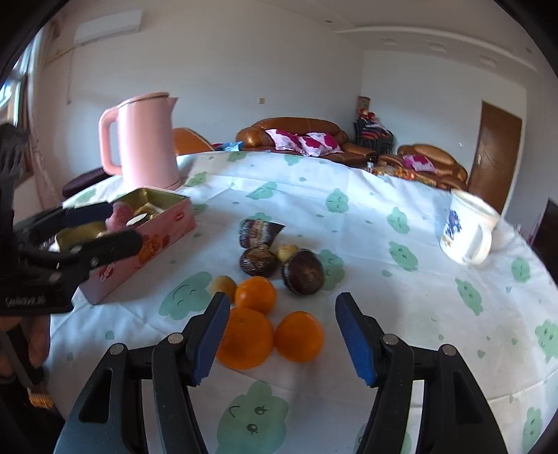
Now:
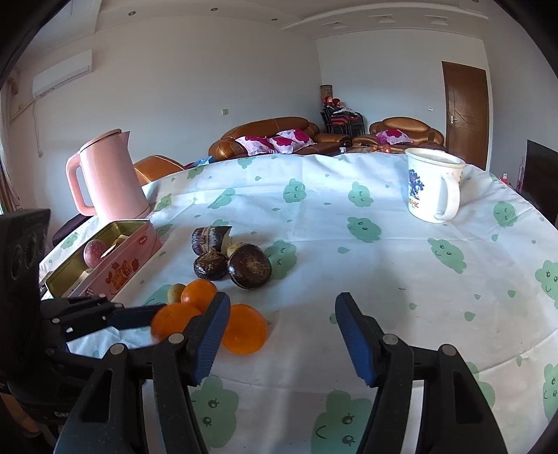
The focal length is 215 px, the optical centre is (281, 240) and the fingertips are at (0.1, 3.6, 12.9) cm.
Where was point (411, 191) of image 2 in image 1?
[448, 230]
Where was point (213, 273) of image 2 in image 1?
[262, 272]
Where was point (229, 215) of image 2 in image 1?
[271, 211]
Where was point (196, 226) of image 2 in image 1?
[237, 214]
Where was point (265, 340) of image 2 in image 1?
[319, 349]
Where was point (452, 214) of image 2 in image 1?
[479, 261]
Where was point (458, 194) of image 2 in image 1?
[490, 245]
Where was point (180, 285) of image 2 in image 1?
[227, 277]
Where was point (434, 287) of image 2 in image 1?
[458, 323]
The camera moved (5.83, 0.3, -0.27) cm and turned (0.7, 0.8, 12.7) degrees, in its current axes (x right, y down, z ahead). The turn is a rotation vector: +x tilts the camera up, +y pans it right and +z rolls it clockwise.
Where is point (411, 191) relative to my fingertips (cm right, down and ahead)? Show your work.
In image 1: (448, 230)
Lens distortion: too large to triangulate
Depth ~ 27.4 cm
Right of the camera ~ 19.6 cm
Down from the camera ~ -7.4 cm
Offset = (right, down, depth) - fingertips = (19.6, -7.4, 27.4) - (0.1, 3.6, 12.9) = (19.5, -11.0, 14.5) cm
Is that point where the fingertips would close? no
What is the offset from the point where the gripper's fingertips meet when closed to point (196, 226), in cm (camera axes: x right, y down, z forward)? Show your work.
In image 1: (237, 214)
Lens distortion: too large to triangulate
Depth ~ 34.3 cm
Right of the camera ~ -14.4 cm
Down from the camera ~ -2.4 cm
Offset = (right, down, depth) - fingertips = (-14.4, -2.4, 34.3) - (0.1, 3.6, 12.9) = (-14.5, -6.0, 21.4) cm
Is that point where the fingertips would close? no
